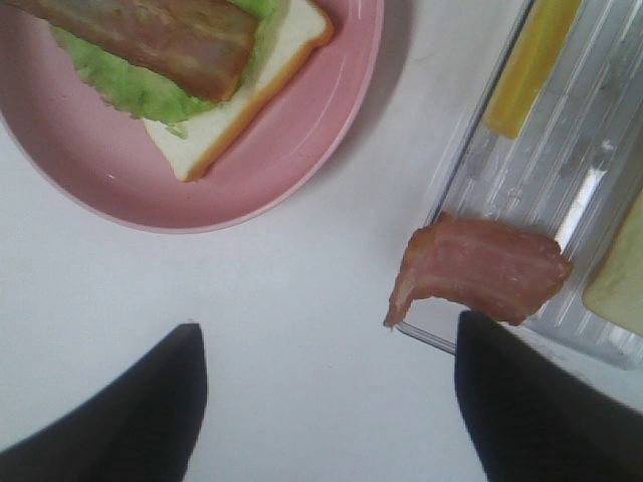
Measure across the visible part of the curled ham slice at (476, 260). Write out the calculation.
Actual size ≈ 4.6 cm
Edge pixels: (476, 219), (478, 309)
Apparent size = √((478 - 476)² + (309 - 219)²) = 90 px
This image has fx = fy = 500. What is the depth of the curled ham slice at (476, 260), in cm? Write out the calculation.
Depth = focal length × actual size / apparent size = 500 × 4.6 / 90 = 25.6 cm
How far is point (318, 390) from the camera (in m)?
0.287
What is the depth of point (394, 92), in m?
0.251
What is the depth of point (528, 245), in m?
0.243
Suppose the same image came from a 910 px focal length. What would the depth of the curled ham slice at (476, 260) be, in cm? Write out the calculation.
Depth = focal length × actual size / apparent size = 910 × 4.6 / 90 = 46.5 cm
